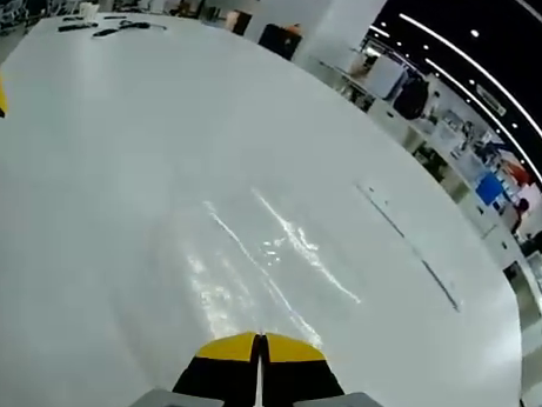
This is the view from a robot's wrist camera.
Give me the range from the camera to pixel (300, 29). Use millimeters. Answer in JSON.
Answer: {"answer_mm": 2056}
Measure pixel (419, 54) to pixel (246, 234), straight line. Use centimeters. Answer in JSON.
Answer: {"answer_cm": 630.7}
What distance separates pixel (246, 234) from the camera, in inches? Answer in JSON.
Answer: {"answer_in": 9.3}
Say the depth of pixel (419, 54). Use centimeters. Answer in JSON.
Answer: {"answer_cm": 421.2}
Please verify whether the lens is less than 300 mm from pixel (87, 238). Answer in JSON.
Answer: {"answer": true}
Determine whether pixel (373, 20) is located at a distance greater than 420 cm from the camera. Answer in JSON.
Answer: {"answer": false}
